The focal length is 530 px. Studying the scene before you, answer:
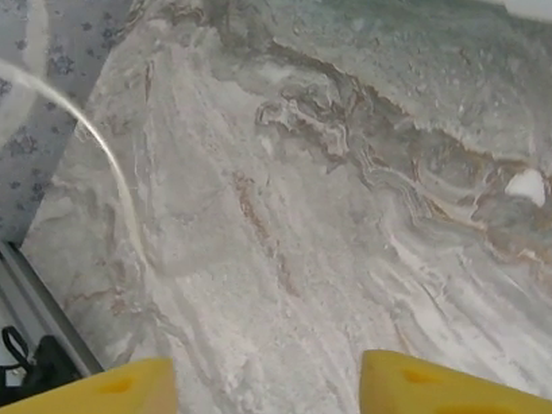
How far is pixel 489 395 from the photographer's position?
7.5cm

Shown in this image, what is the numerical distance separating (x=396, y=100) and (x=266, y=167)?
0.380ft

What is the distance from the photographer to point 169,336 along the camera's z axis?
0.442 m

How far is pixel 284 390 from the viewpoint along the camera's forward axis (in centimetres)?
35.8

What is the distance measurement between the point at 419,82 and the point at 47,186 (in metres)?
0.494

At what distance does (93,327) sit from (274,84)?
0.293 meters

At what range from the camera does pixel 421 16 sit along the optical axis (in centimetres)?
35.6

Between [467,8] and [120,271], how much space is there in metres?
0.375

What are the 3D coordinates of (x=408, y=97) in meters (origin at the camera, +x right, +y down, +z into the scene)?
(0.087, -0.073, 0.348)

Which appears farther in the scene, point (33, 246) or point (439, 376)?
point (33, 246)

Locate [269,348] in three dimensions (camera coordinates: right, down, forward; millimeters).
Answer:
(-5, 99, 374)

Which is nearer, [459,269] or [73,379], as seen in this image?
[459,269]

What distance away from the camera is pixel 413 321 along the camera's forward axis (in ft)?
1.023

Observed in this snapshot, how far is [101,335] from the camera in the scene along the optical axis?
50.4 cm

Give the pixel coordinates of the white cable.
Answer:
(50,97)

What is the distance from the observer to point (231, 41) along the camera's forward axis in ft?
1.589

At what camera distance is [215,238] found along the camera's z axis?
1.430 ft

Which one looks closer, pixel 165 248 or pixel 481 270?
pixel 481 270
